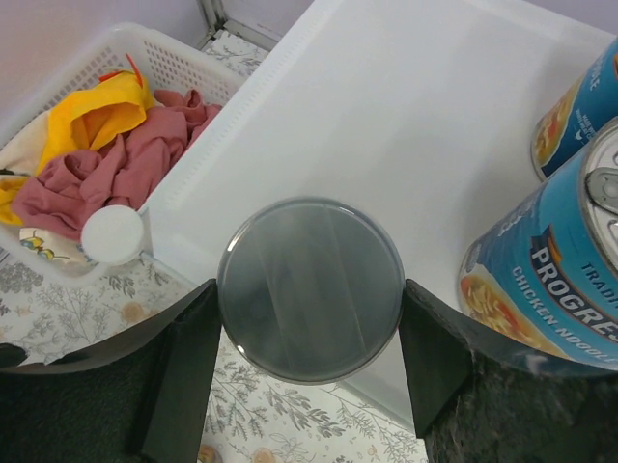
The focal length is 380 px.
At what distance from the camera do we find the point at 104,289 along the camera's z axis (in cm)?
52.7

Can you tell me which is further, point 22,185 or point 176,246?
point 22,185

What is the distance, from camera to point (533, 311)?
0.151 metres

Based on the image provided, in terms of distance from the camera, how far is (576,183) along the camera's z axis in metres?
0.121

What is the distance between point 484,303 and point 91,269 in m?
0.426

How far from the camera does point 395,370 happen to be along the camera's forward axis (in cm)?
19.6

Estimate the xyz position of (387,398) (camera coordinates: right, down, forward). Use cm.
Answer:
(3.8, 8.3, 19.2)

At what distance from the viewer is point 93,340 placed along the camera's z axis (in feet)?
1.653

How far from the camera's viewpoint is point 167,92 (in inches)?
23.66

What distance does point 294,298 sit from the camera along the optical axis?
132mm

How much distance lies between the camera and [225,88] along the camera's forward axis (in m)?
0.536

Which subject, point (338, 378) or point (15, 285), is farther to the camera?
point (15, 285)

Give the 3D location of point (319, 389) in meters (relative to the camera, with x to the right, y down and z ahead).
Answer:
(0.008, 0.195, 0.478)

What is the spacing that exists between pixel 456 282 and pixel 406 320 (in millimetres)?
108

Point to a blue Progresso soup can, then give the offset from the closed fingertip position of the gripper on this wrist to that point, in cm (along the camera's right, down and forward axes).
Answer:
(541, 280), offset (8.6, -0.2, -0.9)

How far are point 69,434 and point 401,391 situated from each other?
167mm

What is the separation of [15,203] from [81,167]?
3.33 inches

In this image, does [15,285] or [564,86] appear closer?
[564,86]
